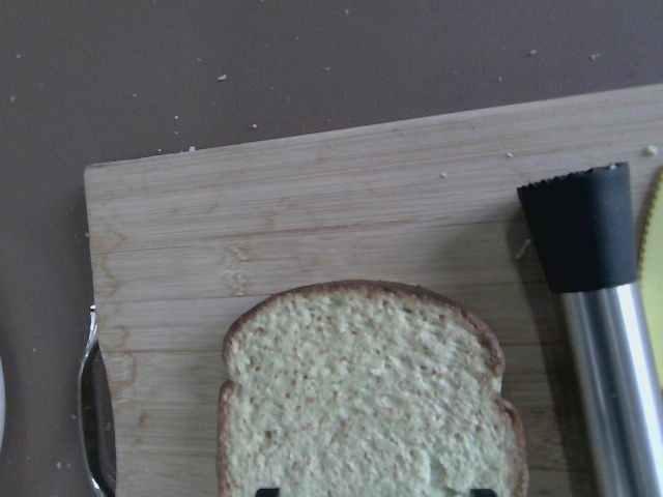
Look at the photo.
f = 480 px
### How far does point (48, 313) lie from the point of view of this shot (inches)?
10

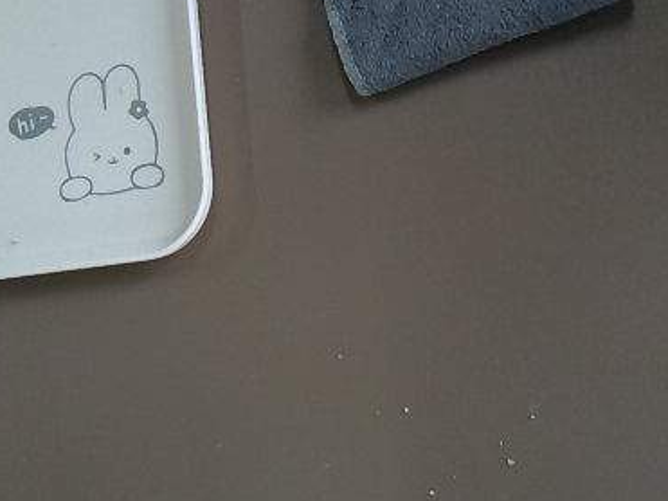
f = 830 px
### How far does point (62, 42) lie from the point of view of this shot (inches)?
17

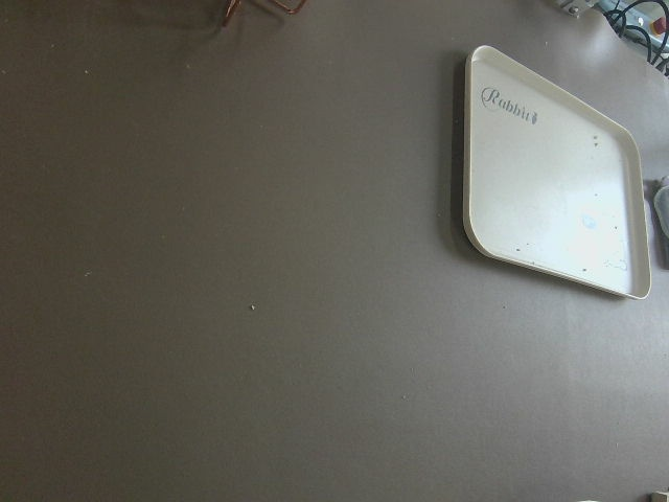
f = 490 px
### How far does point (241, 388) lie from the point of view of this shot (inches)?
12

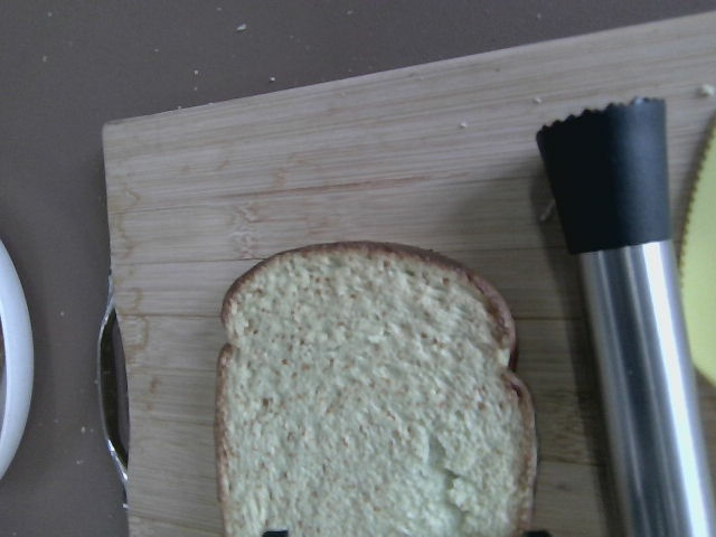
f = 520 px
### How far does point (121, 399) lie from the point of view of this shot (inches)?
10

